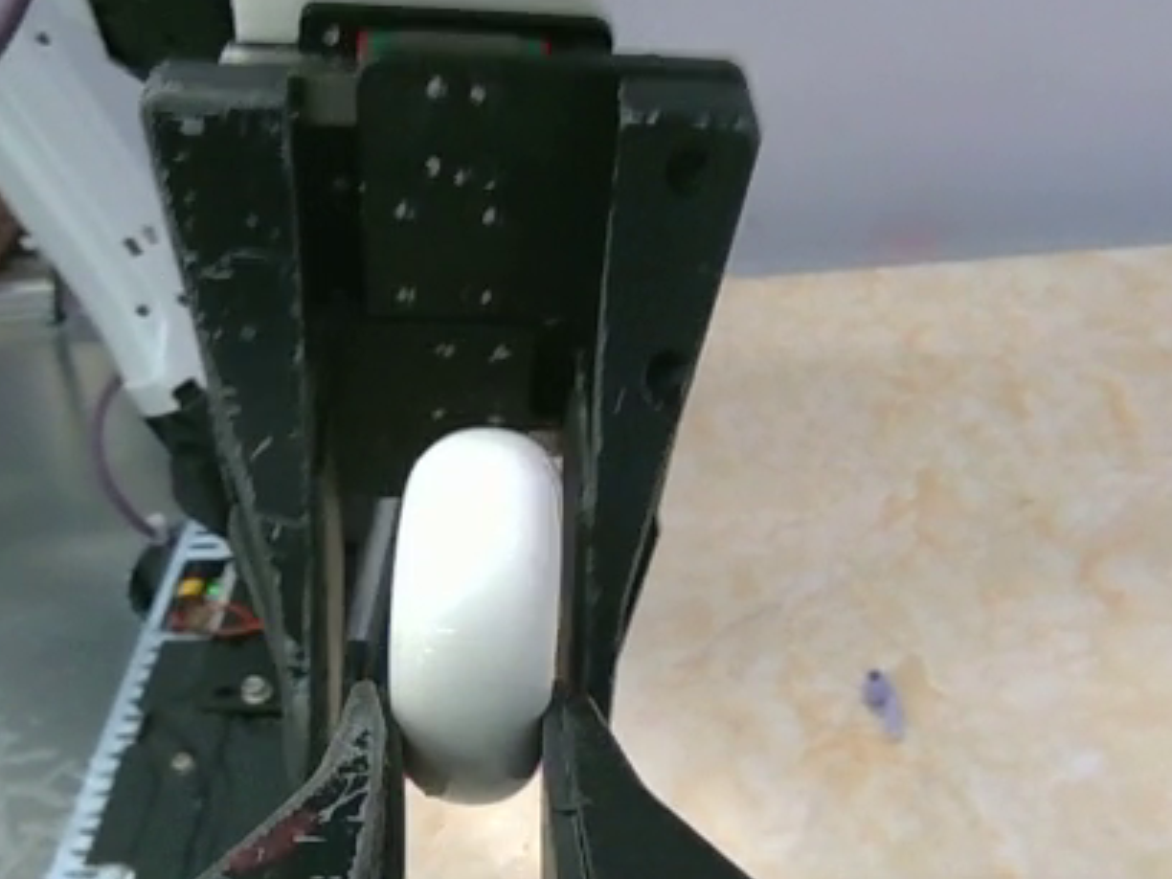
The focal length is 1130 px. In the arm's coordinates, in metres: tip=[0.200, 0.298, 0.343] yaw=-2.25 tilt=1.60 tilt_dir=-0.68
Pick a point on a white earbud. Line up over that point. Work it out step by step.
White earbud: at (475, 607)
Spot straight below the gripper: (500, 710)
Gap right in the picture ≈ 0.000 m
Gap up in the picture ≈ -0.004 m
Picture right, in the arm's axes = (cos(yaw), sin(yaw)) = (cos(-2.25), sin(-2.25)) = (-0.628, -0.778)
Picture up, in the arm's axes = (-sin(yaw), cos(yaw)) = (0.778, -0.628)
Move = gap right × picture right + gap up × picture up = 0.000 × (-0.628, -0.778) + (-0.004) × (0.778, -0.628) = (-0.003, 0.003) m
Goal = tip + move = (0.200, 0.298) + (-0.003, 0.003) = (0.197, 0.301) m
Length of the move = √((-0.003)² + 0.003²) = 0.004 m
Lined up to begin with (within 0.02 m)? 0.004 < 0.02, so yes
